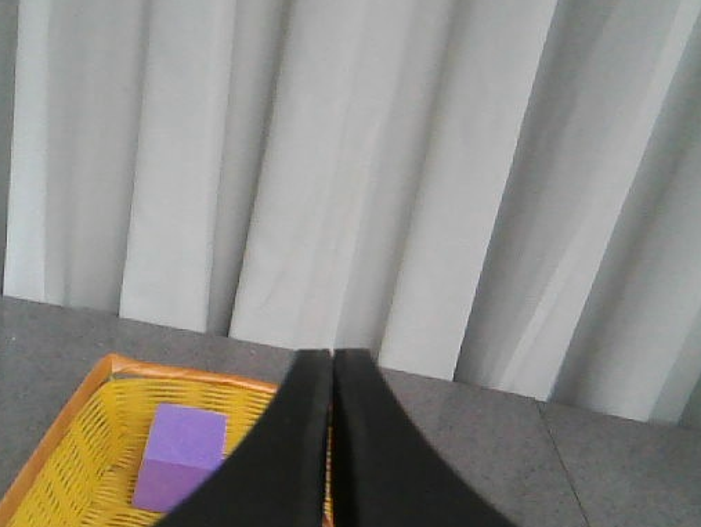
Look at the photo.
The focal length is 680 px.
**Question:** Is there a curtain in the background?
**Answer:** Yes, a pale curtain hangs across the background.

**Question:** Estimate the distance that separates the surface at x=614, y=129 and the yellow basket seen at x=33, y=472.
**Answer:** 0.605 m

**Question:** What's the z-distance of the surface at x=609, y=381 from the camera?
**Answer:** 0.860 m

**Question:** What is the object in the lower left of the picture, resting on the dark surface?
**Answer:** A yellow basket with an orange rim

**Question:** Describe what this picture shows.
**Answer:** A dark gripper reaches over a grey speckled surface where a yellow container with an orange rim holds a purple block, with a pale curtain hanging behind.

**Question:** Relative to the camera, is the surface at x=614, y=129 nearer than the yellow basket seen at x=33, y=472?
**Answer:** nope

**Question:** farther from camera: the surface at x=209, y=76 than the surface at x=195, y=415?
**Answer:** yep

